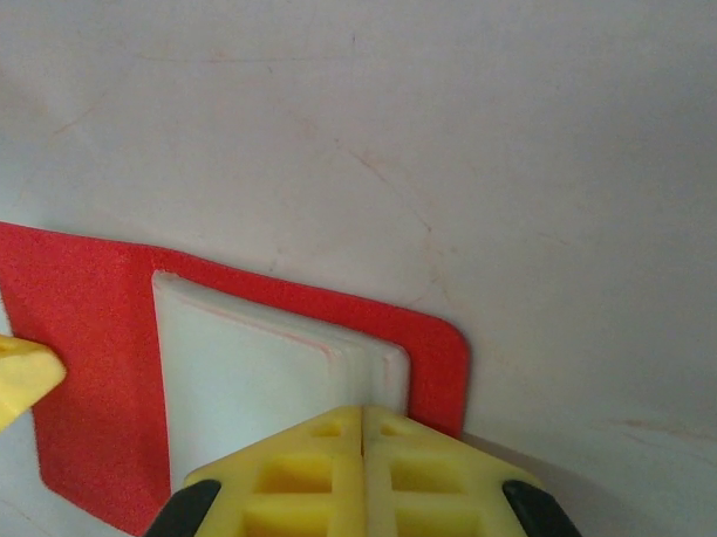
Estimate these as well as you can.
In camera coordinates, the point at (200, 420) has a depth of 0.124m.
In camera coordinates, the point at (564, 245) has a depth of 0.072m.
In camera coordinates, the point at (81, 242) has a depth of 0.137m.
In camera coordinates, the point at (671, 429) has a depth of 0.070m.
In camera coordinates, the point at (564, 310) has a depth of 0.075m.
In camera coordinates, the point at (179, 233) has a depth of 0.121m.
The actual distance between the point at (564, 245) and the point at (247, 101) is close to 0.070m.
